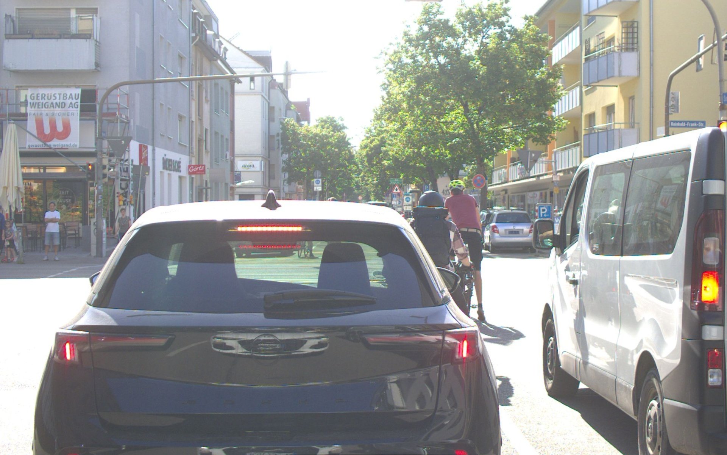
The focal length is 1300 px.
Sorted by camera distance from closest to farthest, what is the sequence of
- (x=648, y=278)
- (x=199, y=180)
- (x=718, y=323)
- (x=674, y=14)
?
(x=718, y=323)
(x=648, y=278)
(x=674, y=14)
(x=199, y=180)

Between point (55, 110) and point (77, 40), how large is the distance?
2860 millimetres

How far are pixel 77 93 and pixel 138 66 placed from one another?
10.3ft

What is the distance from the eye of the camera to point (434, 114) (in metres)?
58.6

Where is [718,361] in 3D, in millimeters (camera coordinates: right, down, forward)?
(1694, 651, 6145)

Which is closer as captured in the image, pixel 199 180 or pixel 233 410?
pixel 233 410

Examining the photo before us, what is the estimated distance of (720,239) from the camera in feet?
20.4

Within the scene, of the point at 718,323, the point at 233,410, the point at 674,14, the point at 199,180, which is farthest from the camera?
the point at 199,180

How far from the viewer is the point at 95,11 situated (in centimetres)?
4705

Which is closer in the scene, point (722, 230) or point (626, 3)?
point (722, 230)

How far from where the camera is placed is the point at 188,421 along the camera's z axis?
4.57 meters

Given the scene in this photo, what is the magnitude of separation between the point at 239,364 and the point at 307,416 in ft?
1.00

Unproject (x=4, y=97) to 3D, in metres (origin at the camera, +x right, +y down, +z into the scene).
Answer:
(-12.93, -4.50, 47.02)

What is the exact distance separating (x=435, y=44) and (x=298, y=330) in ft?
168

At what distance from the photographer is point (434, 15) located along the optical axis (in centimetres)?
5582

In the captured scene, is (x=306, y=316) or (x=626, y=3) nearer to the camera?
(x=306, y=316)

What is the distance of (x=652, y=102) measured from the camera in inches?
1860

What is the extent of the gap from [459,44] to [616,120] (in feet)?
25.8

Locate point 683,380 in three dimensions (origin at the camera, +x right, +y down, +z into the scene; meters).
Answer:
(1.63, 0.79, 6.58)

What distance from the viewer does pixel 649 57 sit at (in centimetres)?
4721

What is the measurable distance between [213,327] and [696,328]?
2776 millimetres

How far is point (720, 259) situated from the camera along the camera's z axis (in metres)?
6.21

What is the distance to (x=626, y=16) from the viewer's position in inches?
2019
